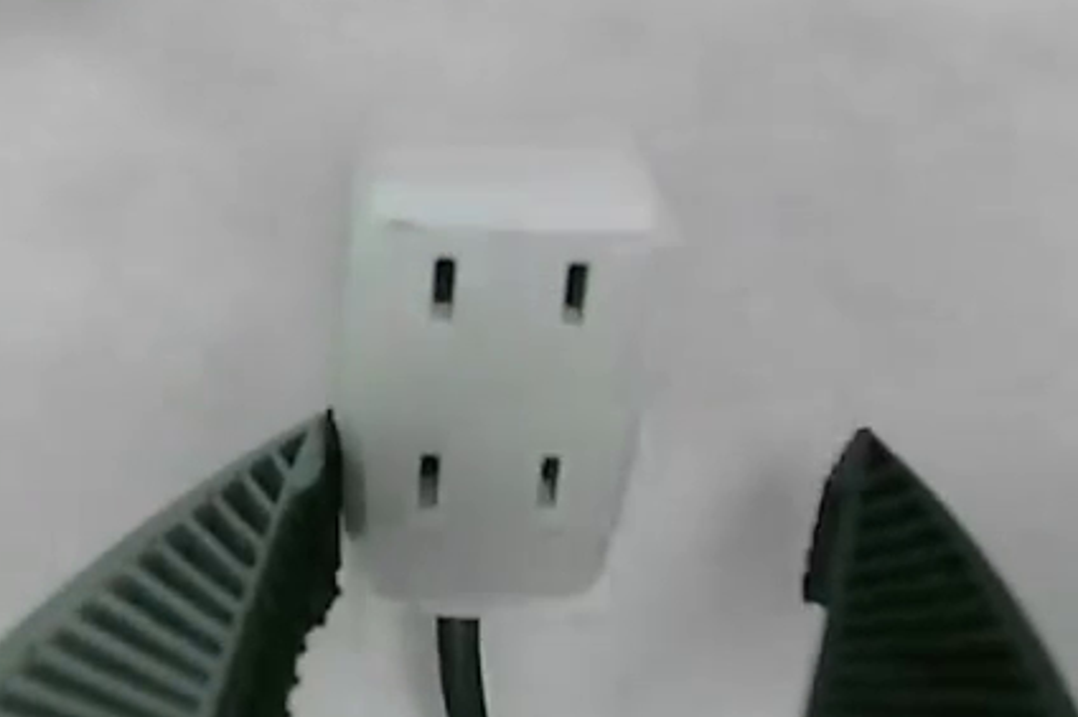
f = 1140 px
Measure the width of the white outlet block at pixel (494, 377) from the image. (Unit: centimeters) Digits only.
3.1
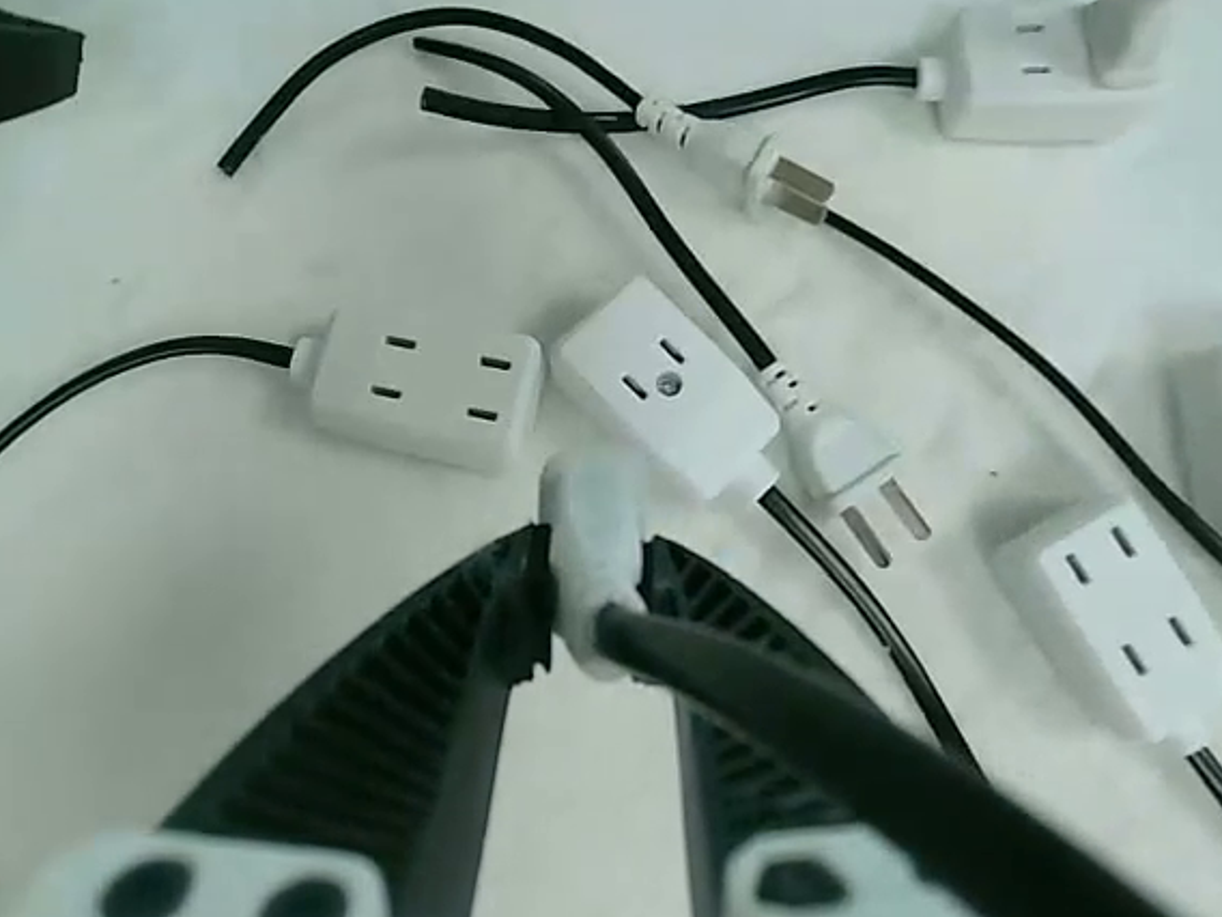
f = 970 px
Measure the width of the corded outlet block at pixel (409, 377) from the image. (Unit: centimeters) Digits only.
3.1
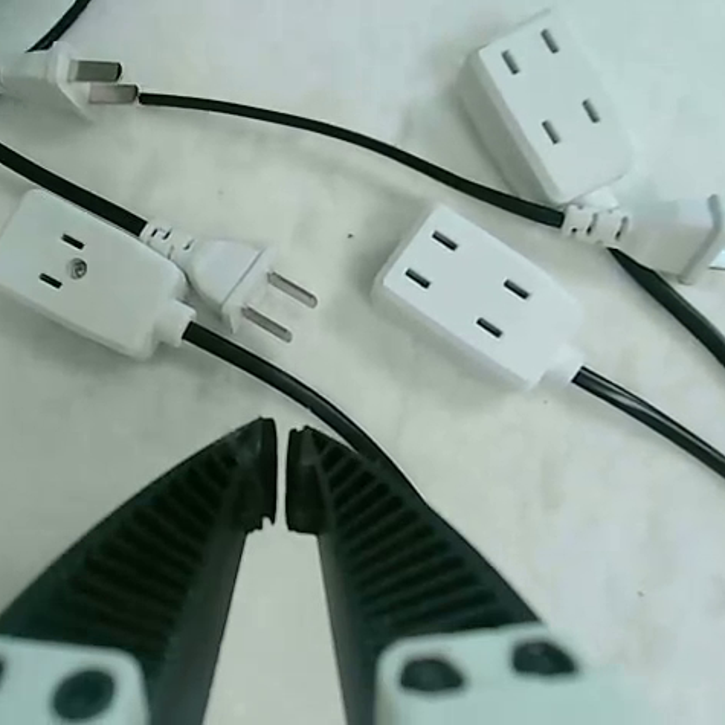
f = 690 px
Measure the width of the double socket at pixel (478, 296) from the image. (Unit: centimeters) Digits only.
3.0
